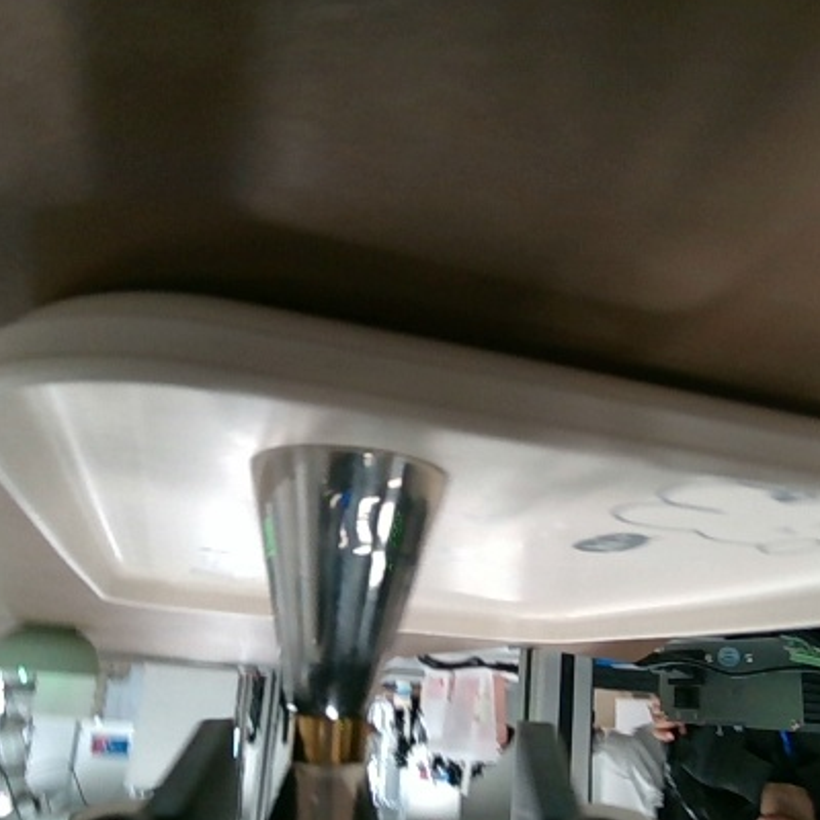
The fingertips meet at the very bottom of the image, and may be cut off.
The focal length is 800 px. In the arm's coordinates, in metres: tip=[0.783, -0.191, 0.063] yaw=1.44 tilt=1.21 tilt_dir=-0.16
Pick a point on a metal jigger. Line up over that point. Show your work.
Metal jigger: at (341, 542)
Where the gripper would land: (391, 492)
Offset right in the image ≈ -0.004 m
Offset up in the image ≈ 0.048 m (as if seen from straight overhead; perspective puts the point's pixel below the landing spot)
Image right, in the arm's axes = (cos(yaw), sin(yaw)) = (cos(1.44), sin(1.44)) = (0.130, 0.991)
Image up, in the arm's axes = (-sin(yaw), cos(yaw)) = (-0.991, 0.130)
Move = offset right · image right + offset up · image up = -0.004 · (0.130, 0.991) + 0.048 · (-0.991, 0.130) = (-0.048, 0.002) m
Target = tip + move = (0.783, -0.191) + (-0.048, 0.002) = (0.735, -0.189) m
Distance to move = √((-0.048)² + 0.002²) = 0.048 m
Already lined up (within 0.02 m)? 0.048 ≥ 0.02, so no
